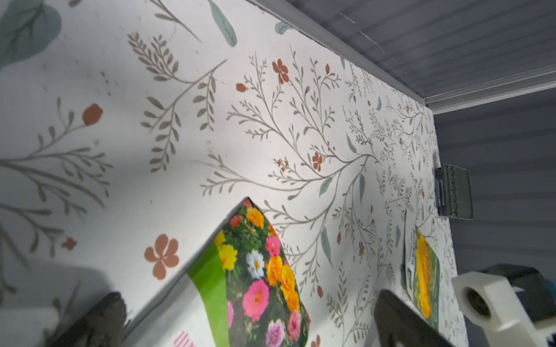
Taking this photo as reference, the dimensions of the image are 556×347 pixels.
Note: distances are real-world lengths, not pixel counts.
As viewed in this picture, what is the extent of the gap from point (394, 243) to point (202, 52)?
0.318 metres

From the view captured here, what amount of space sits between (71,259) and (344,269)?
0.210 meters

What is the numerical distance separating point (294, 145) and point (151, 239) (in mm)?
123

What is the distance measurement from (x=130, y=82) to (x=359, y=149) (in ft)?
0.807

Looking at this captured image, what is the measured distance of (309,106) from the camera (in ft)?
0.718

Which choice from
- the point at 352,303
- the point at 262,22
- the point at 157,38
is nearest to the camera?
the point at 157,38

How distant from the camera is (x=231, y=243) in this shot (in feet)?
0.439

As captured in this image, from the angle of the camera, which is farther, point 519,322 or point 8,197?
point 519,322

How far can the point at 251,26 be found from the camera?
17.0 centimetres

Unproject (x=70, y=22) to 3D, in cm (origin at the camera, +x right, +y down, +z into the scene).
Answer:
(-8.1, -5.5, 8.6)

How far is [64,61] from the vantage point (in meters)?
0.084

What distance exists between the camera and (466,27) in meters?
0.362

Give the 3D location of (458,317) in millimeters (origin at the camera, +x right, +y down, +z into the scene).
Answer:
(377, 286, 603)

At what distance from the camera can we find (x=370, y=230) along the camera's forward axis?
0.292 meters

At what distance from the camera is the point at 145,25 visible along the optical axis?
11.0 centimetres

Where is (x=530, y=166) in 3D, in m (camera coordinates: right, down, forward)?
(0.547, -0.017, 0.629)

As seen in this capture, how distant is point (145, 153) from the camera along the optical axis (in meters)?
0.106

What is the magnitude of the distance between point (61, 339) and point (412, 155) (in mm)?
499

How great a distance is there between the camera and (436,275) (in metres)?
0.483

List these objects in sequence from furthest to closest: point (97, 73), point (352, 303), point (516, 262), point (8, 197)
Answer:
point (516, 262) → point (352, 303) → point (97, 73) → point (8, 197)

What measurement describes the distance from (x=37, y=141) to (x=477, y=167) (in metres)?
0.829

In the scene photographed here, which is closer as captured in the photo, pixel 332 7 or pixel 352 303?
pixel 352 303
